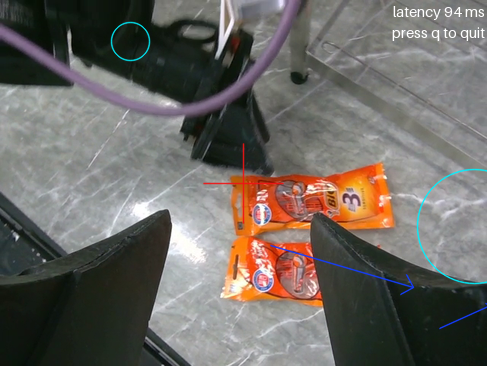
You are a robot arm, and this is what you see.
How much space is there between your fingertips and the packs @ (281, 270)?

209 millimetres

